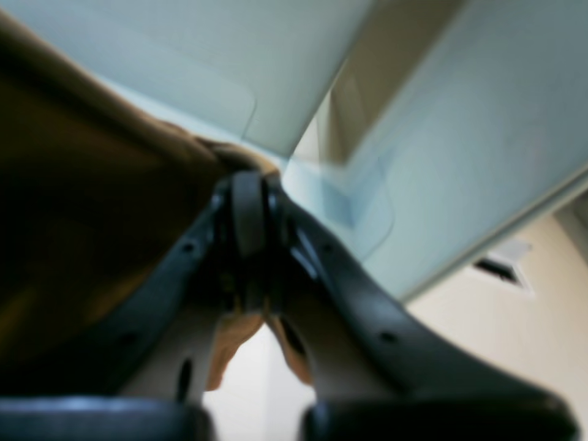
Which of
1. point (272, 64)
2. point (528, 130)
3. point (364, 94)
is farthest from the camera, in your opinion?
point (364, 94)

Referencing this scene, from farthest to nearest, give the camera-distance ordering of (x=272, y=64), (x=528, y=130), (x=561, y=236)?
(x=561, y=236) > (x=272, y=64) > (x=528, y=130)

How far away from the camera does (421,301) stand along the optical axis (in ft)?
1.840

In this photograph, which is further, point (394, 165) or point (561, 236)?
point (561, 236)

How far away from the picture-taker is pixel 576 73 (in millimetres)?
349

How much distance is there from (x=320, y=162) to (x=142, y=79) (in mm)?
351

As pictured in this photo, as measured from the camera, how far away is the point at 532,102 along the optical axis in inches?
15.00

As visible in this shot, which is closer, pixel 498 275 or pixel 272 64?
pixel 272 64

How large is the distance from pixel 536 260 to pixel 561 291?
0.084 meters

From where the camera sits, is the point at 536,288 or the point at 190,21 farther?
the point at 536,288

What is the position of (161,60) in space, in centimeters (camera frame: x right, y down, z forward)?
(-20.8, -25.0, 50.5)

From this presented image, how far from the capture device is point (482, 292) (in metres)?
0.663

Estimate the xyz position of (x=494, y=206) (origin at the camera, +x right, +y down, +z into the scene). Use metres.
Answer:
(0.213, -0.015, 0.381)

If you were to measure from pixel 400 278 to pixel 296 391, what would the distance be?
0.193m

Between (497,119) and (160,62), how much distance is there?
1.548 feet

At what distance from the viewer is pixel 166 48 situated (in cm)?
49.5

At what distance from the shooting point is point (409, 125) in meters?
0.554

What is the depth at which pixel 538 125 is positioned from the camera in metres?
0.368

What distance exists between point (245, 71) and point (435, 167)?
317 mm

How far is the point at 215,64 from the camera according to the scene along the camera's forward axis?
1.693ft

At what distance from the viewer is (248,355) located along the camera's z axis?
1.216 feet

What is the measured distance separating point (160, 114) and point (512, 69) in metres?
0.492

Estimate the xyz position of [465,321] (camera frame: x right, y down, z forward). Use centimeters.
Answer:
(27.9, 16.6, 58.2)
